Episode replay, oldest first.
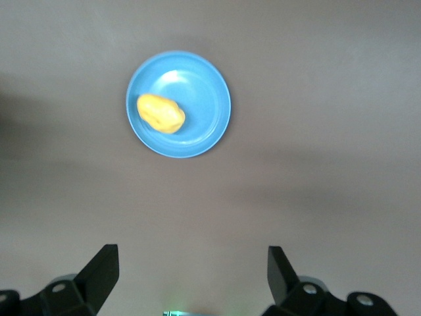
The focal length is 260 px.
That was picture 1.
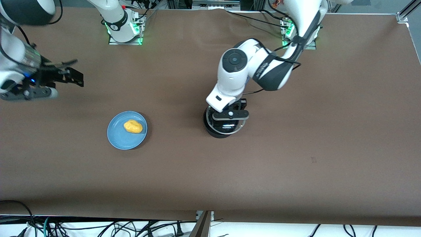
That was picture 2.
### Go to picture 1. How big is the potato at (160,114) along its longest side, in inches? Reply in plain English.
That's around 3.5 in.

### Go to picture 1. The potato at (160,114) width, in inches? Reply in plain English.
Approximately 2.4 in.

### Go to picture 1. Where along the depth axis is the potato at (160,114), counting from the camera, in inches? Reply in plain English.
Depth: 17.7 in.

